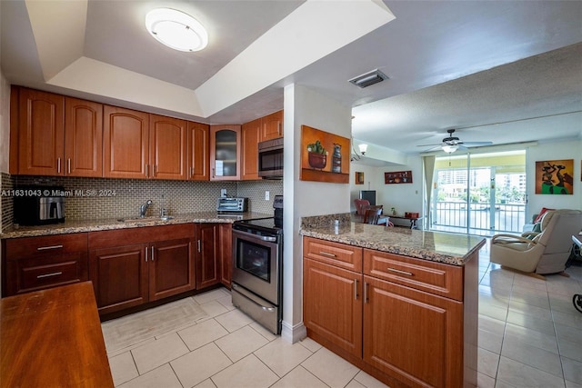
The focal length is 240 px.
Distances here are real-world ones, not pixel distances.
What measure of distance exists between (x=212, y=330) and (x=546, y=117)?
5587mm

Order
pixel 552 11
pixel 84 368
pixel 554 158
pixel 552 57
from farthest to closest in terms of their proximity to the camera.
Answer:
pixel 554 158
pixel 552 57
pixel 552 11
pixel 84 368

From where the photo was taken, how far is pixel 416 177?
23.6ft

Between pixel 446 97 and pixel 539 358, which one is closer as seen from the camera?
pixel 539 358

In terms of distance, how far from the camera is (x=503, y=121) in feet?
13.1

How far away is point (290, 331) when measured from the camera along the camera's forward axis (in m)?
1.94

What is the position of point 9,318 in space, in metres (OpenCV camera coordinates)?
(-0.92, 0.41, 0.77)

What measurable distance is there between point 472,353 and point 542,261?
324 centimetres

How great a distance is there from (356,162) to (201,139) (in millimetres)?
4822

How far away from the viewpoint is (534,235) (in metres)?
3.96

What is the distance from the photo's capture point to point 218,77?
2.34 meters

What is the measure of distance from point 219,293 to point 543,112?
524 centimetres

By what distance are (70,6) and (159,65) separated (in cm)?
81

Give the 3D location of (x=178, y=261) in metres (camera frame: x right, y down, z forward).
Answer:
(-1.22, 0.73, 2.56)

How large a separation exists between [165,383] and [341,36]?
2.43 m

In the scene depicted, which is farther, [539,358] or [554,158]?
[554,158]

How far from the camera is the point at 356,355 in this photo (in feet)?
5.35

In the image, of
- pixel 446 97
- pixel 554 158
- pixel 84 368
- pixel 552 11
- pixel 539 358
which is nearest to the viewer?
pixel 84 368

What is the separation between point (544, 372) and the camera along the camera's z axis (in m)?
1.61

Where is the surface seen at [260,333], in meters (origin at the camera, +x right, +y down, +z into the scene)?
(-0.27, 1.21, 2.06)

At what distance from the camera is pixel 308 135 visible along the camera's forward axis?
2051 millimetres

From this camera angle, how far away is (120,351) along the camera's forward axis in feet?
5.87

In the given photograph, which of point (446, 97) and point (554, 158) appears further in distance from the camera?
point (554, 158)
